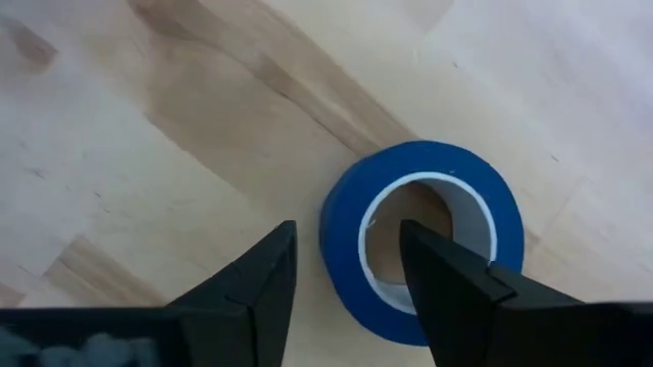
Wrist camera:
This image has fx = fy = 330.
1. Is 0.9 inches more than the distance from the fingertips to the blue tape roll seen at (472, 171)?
Nope
